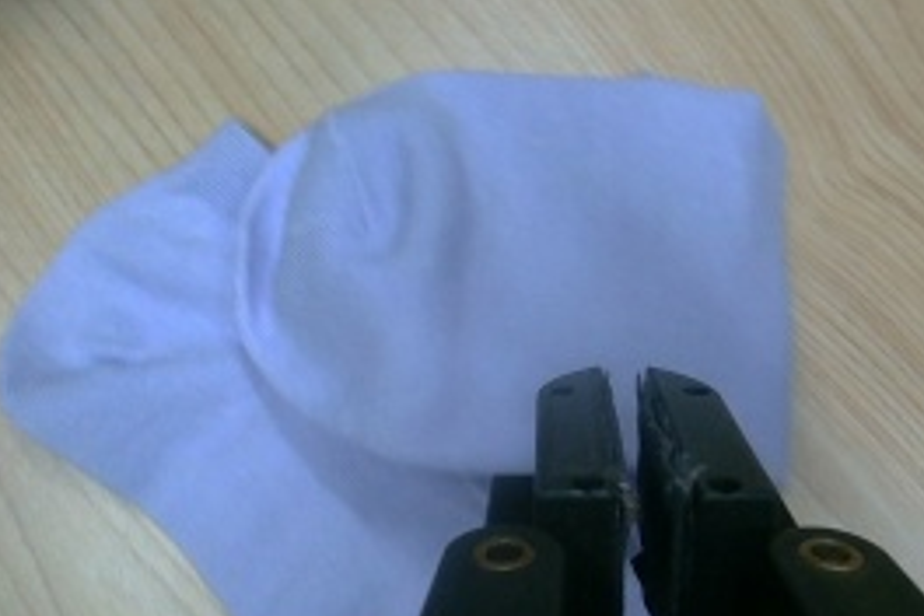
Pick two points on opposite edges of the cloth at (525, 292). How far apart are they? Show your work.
Physical size ~ 15.5 cm
Edges: (95, 477), (780, 183)
Size in pixels = sqrt((780 - 95)**2 + (477 - 183)**2) = 745 px
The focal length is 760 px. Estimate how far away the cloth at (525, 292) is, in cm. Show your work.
Distance from the camera = focal length * physical size / size in pixels = 760 * 15.5 / 745 = 15.8 cm
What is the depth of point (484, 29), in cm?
17.4
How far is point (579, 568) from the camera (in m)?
0.078
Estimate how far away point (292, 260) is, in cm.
15.1
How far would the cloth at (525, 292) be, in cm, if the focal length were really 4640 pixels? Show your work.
Distance from the camera = focal length * physical size / size in pixels = 4640 * 15.5 / 745 = 96.5 cm
